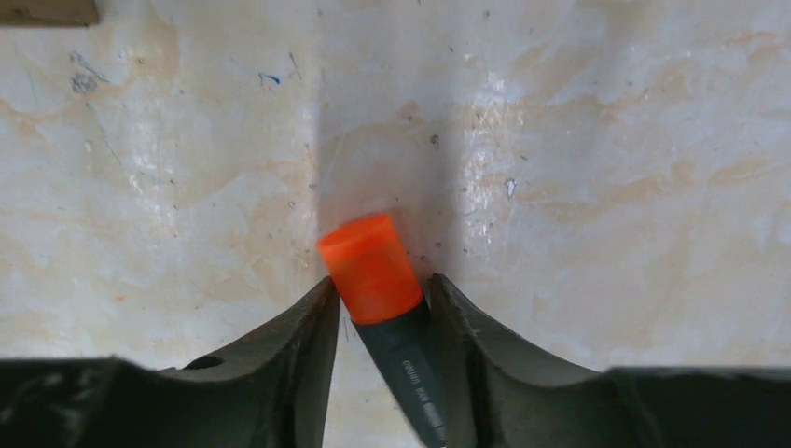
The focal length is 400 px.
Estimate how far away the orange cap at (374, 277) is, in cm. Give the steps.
Real span ≈ 3.6 cm
Opposite edges: (349, 222), (393, 317)
Span in pixels = √((393 − 349)² + (317 − 222)²) = 105 px
Distance = focal length × real span ÷ span in pixels = 400 × 3.6 ÷ 105 = 13.7 cm
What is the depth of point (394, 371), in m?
0.14
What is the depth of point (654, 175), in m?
0.14
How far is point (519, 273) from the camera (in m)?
0.15
